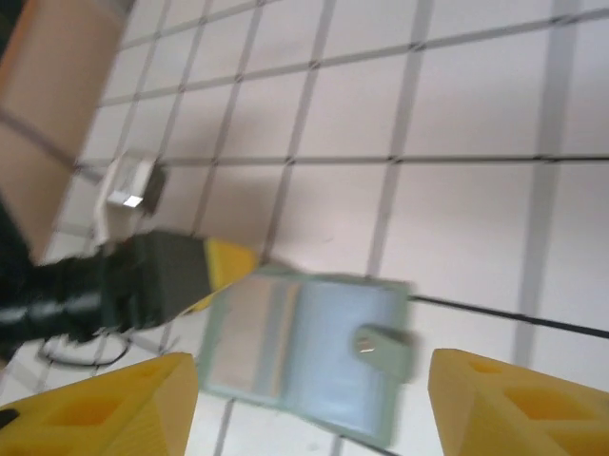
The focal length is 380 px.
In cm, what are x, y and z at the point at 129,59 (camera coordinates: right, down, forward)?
(-26.5, -26.3, 56.7)

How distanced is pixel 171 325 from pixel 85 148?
359 millimetres

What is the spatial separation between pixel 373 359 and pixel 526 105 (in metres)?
0.20

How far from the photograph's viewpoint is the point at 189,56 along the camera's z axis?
47.9 cm

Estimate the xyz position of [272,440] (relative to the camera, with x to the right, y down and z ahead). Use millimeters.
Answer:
(-23, 155, 278)

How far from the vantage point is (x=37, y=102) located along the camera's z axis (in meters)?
0.58

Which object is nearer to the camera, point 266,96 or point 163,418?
point 163,418

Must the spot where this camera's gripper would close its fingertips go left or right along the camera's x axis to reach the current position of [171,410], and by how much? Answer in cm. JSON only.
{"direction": "left", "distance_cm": 3.0}

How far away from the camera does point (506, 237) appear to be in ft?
0.76

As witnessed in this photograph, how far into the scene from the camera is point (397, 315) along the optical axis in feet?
0.82

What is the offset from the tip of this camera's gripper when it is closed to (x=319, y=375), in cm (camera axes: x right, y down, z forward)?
(0.9, 6.7, 17.1)

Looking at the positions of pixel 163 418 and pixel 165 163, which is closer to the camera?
pixel 163 418

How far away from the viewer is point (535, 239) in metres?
0.22

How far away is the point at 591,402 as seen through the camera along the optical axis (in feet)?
0.21

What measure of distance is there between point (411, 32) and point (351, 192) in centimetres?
14.5

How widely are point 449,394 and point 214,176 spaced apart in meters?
0.35

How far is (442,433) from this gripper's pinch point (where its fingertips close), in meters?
0.03

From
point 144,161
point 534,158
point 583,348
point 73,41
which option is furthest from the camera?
point 73,41

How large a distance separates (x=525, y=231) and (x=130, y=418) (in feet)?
0.77

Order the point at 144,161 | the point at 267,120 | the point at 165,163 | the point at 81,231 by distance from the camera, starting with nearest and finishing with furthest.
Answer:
1. the point at 144,161
2. the point at 267,120
3. the point at 165,163
4. the point at 81,231

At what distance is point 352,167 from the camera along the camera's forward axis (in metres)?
0.30

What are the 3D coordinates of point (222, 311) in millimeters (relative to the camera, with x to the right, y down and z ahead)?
(-68, 66, 311)

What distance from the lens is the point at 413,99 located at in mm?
293

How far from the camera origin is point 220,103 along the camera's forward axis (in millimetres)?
419

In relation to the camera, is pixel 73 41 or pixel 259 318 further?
pixel 73 41

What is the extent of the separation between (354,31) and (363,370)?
292 millimetres

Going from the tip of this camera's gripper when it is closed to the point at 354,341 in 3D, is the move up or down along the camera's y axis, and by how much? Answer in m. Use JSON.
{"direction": "down", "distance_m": 0.040}
